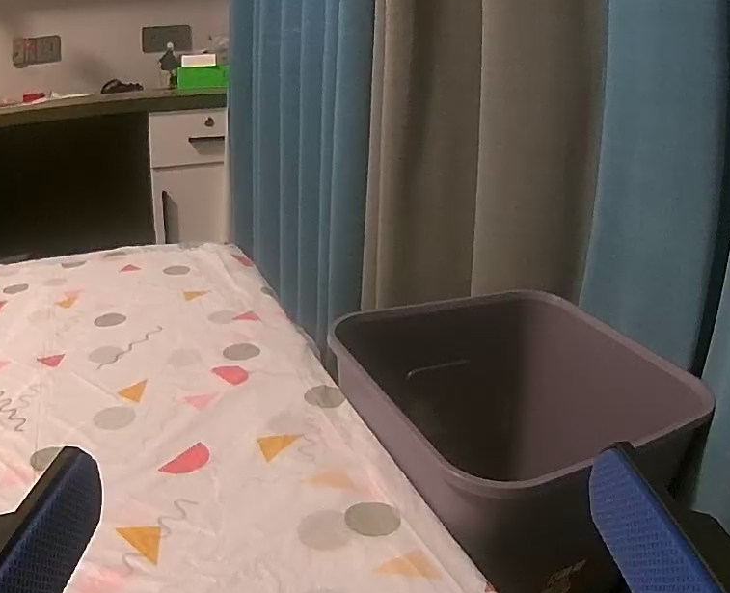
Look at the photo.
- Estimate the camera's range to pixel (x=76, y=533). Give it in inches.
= 4
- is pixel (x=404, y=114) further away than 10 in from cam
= Yes
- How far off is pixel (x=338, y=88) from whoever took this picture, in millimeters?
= 703
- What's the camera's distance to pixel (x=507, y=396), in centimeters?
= 57
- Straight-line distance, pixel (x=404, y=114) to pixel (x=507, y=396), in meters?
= 0.30
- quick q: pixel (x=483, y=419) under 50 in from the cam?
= Yes
